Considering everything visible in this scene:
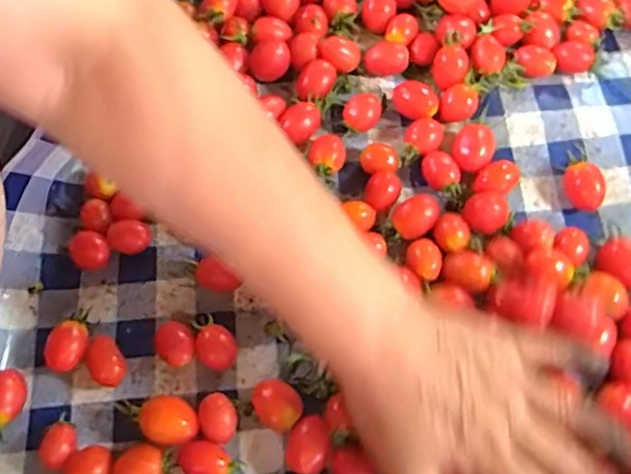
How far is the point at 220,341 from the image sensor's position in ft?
1.25

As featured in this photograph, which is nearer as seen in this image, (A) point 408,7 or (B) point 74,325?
(B) point 74,325

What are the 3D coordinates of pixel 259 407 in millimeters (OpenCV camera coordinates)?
(-32, 98, 367)

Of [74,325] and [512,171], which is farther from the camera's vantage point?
[512,171]

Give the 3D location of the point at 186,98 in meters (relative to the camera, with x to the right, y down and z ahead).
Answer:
(-0.052, -0.056, 0.258)

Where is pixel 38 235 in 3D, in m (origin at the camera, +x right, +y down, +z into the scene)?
(-0.178, -0.001, 0.412)

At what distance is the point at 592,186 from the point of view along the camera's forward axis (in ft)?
1.38

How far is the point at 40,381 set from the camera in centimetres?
38.3

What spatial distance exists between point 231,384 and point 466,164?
8.20 inches

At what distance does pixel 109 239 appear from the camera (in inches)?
16.00

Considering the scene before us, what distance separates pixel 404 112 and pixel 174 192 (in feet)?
0.71

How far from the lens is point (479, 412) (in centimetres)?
32.6

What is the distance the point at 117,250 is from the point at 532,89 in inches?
12.27

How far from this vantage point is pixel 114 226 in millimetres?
407

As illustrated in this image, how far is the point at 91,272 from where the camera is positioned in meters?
0.41

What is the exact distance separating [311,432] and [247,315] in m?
0.08

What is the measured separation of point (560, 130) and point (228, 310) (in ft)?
0.85

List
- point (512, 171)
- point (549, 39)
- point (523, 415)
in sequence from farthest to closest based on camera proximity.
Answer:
point (549, 39), point (512, 171), point (523, 415)

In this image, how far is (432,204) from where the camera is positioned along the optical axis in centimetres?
41.1

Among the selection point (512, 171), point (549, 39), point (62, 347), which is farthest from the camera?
point (549, 39)

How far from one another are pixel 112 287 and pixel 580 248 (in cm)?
29.7

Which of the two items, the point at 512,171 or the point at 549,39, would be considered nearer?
the point at 512,171

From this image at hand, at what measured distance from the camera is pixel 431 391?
1.054 feet
